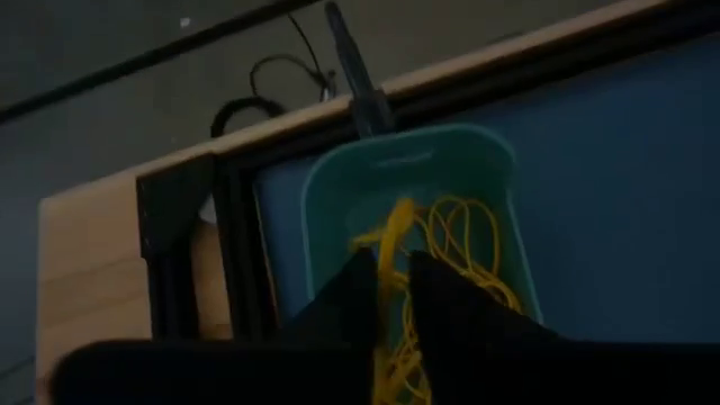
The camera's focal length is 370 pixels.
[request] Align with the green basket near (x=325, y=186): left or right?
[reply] left
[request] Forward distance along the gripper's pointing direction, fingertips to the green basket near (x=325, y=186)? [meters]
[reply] about 0.101 m
